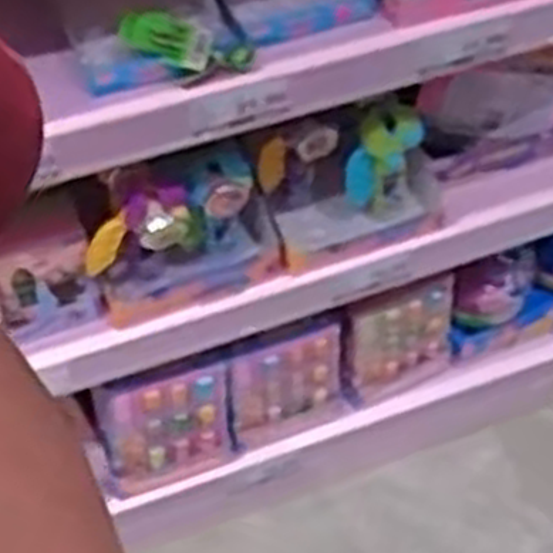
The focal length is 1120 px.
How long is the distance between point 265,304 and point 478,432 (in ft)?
1.45

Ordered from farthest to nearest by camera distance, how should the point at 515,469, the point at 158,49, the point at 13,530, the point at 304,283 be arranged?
the point at 515,469
the point at 304,283
the point at 158,49
the point at 13,530

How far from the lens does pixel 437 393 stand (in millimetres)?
1490

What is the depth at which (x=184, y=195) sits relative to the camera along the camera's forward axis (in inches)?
44.04

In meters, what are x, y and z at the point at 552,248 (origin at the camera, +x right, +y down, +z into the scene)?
(0.355, -0.037, 1.429)

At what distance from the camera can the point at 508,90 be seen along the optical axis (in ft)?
4.10

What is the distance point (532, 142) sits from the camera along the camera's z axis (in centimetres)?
129.0

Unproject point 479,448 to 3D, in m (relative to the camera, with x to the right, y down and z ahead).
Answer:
(0.270, 0.228, 1.496)

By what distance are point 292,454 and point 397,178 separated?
0.41 m

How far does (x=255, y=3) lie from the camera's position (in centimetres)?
105.0

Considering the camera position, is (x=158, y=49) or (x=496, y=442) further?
(x=496, y=442)

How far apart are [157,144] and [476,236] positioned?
409 mm

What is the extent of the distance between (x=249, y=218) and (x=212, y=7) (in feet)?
0.80

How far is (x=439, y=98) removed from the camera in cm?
125.4

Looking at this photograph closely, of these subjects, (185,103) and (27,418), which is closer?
(27,418)

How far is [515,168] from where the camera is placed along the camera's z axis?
4.252ft

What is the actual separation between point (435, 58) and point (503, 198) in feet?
1.07

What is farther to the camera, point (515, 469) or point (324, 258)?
point (515, 469)

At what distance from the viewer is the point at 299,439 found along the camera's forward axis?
4.664 feet

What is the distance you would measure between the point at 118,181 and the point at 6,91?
81.2 centimetres

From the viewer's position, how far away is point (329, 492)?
4.746 ft

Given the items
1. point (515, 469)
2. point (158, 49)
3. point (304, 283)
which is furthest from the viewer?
point (515, 469)

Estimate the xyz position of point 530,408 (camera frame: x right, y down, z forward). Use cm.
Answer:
(34.8, 18.0, 153.4)
